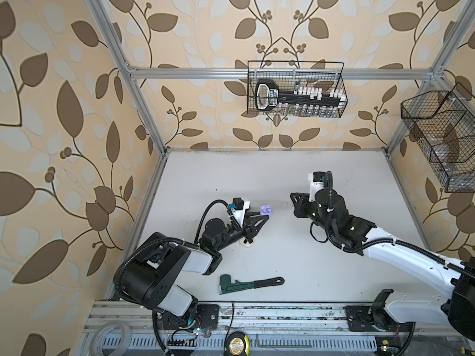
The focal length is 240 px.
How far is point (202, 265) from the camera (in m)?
0.638
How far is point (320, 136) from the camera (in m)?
1.200
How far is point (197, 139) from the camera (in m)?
1.209
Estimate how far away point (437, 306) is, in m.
0.499
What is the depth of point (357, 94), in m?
1.020
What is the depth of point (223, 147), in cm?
125.4
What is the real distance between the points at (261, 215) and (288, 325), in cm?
34.9
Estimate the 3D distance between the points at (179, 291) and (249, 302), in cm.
28.6
